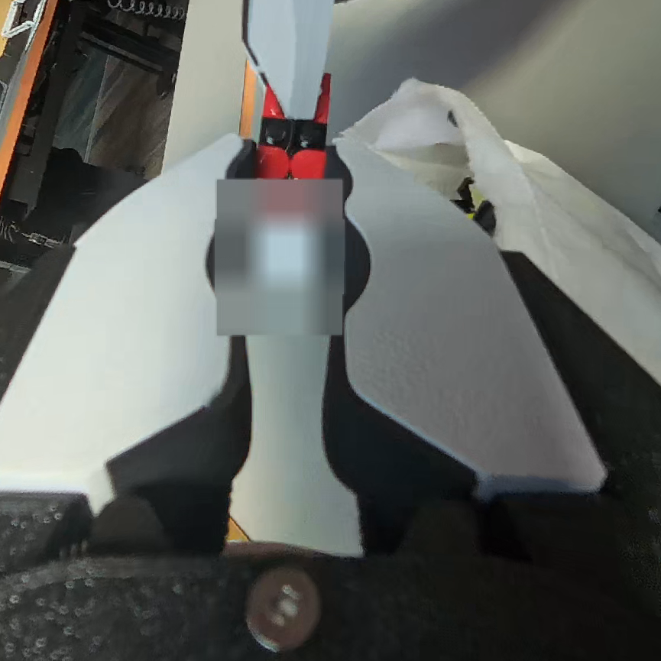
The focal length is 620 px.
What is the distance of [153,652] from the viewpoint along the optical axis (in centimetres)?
5.4

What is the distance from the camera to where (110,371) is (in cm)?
7.6

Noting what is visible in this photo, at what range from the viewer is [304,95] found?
131 mm

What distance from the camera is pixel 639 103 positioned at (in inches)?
8.17

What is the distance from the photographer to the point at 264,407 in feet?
1.187

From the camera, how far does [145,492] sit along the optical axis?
0.071m
